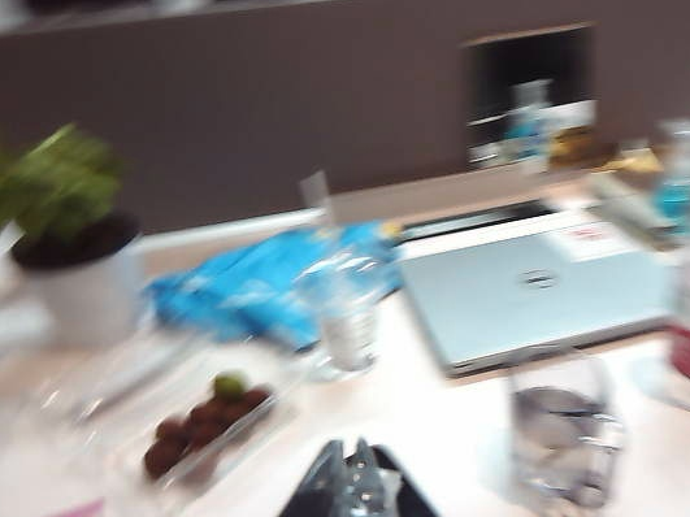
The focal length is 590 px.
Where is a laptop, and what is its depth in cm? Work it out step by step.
Pixel: (571, 283)
Endpoints: (417, 313), (662, 262)
Apparent size = sqrt((662 - 417)^2 + (313 - 262)^2) = 250 px
True size ≈ 32.4 cm
Depth = focal length * true size / apparent size = 590 * 32.4 / 250 = 76.5 cm
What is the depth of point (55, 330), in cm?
67.6
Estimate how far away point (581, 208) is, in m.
0.949
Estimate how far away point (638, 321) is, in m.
0.650
